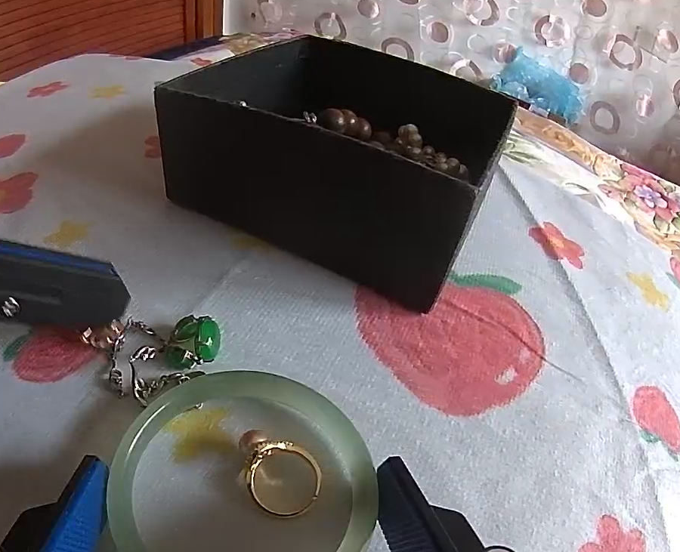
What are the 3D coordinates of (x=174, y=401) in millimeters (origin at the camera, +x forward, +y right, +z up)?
(120, -46, -35)

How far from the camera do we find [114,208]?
0.637 feet

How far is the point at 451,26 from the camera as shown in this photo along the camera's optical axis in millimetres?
1771

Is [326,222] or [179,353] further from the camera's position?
[326,222]

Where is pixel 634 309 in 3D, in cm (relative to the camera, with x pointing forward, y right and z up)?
(21.1, 15.7, -1.0)

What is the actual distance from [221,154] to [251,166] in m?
0.014

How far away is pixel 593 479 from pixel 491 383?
0.052 metres

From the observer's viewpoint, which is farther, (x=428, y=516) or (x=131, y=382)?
(x=131, y=382)

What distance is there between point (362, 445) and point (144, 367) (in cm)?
7.2

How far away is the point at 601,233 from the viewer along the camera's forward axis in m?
0.259

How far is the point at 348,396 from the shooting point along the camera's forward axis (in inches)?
5.60

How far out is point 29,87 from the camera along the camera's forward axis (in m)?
0.311

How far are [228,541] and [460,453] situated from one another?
0.074m

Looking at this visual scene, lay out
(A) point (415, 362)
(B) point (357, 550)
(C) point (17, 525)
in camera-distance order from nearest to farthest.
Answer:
(C) point (17, 525) < (B) point (357, 550) < (A) point (415, 362)

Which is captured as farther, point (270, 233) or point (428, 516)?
point (270, 233)

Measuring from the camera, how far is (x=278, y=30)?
205.0cm

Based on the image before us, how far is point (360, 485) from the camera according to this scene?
4.33 inches

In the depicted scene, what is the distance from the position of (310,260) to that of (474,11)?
6.503ft

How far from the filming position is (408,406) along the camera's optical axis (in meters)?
0.143

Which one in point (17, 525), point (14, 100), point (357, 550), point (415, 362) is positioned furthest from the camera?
point (14, 100)

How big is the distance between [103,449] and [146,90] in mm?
281

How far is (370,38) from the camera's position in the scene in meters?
1.936

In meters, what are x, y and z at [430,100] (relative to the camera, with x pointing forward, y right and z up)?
(0.240, 0.052, 0.096)
